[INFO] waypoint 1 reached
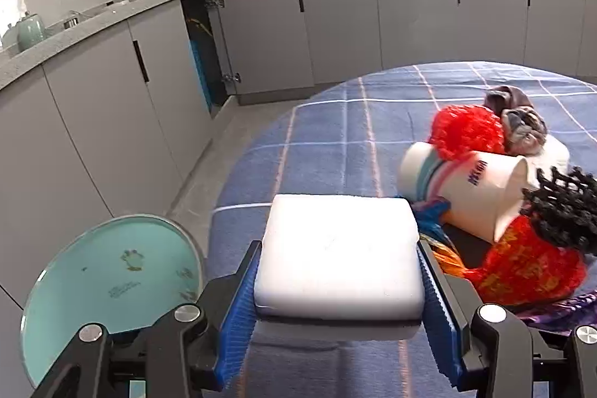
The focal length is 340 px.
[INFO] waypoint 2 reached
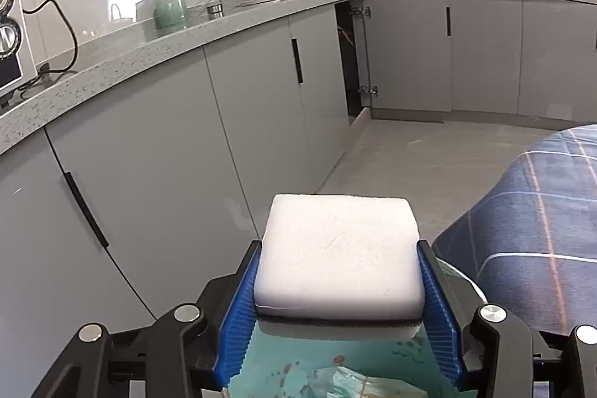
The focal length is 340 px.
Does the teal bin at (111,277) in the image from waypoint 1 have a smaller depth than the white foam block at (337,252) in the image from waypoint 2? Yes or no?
No
